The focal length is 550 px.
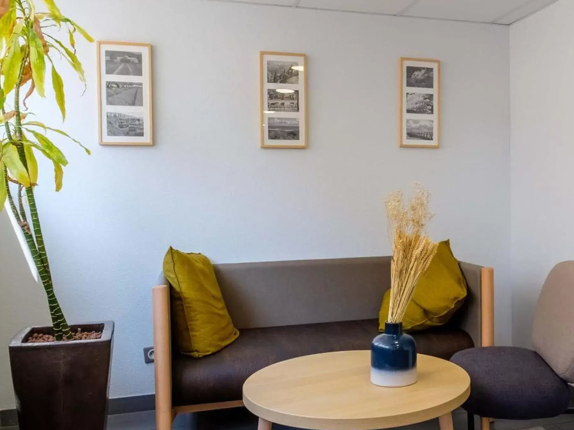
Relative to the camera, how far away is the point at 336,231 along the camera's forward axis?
11.7ft

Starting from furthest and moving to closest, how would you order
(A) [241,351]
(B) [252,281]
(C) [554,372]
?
(B) [252,281], (A) [241,351], (C) [554,372]

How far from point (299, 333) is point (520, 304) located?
1654 mm

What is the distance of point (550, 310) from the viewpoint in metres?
2.52

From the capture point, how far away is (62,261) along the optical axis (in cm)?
325

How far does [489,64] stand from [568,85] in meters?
0.69

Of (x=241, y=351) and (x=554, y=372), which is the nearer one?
(x=554, y=372)

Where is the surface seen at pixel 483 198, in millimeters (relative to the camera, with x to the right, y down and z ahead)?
(1392, -114, 3761)

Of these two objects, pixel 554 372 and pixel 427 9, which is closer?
pixel 554 372

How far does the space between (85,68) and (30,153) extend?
3.65 feet

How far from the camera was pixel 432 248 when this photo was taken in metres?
2.02

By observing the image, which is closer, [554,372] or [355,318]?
[554,372]

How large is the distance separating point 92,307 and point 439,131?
248 centimetres

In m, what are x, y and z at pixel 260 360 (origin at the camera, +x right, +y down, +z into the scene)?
(-0.13, 0.73, 2.75)

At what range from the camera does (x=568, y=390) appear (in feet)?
7.38

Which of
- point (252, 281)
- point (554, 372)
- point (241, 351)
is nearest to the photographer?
point (554, 372)

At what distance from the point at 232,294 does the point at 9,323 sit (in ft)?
4.16

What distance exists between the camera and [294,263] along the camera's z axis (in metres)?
3.41

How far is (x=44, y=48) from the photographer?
7.50 ft

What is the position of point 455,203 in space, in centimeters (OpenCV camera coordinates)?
(117, -8, 372)

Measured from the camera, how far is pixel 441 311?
300cm

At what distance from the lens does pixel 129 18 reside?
10.8 feet

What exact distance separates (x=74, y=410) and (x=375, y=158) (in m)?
2.29
